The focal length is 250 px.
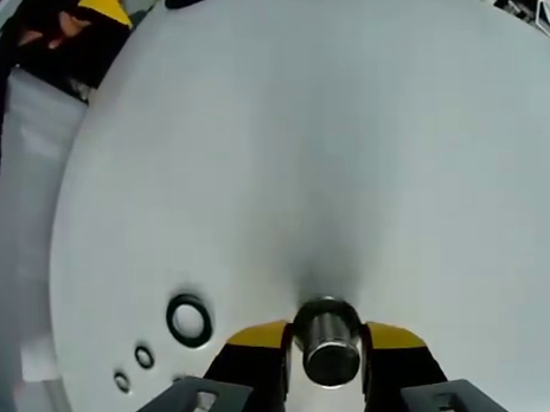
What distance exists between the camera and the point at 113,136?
202 mm

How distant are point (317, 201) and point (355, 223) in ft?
0.09

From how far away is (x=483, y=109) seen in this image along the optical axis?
0.15 m

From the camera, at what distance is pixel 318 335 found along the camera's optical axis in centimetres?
8.4

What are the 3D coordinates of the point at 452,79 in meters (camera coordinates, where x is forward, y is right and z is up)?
(0.162, 0.151, 0.116)

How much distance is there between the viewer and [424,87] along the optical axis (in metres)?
0.16

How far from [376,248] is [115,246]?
19.0 cm

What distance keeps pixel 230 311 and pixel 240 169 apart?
0.09 meters

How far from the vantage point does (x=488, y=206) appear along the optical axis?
0.13 metres

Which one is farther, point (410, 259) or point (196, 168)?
point (196, 168)

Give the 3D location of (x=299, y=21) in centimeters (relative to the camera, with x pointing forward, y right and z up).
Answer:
(20.4, 1.6, 18.6)

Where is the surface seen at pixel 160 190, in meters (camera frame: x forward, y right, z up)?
(0.173, -0.085, 0.012)

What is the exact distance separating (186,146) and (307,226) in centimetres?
10.9

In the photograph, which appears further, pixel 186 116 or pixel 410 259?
pixel 186 116

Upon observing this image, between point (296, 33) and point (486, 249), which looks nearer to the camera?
point (486, 249)

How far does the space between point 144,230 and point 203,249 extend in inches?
2.10

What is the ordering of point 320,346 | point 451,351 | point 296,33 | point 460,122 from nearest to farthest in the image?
1. point 320,346
2. point 451,351
3. point 460,122
4. point 296,33

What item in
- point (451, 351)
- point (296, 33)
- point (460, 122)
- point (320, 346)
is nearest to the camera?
point (320, 346)

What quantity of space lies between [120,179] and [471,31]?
1.338 feet

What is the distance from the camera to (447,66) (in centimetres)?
16.6

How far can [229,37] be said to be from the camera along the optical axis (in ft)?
0.69

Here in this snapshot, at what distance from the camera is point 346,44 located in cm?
18.6

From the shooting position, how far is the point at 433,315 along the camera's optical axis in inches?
4.75
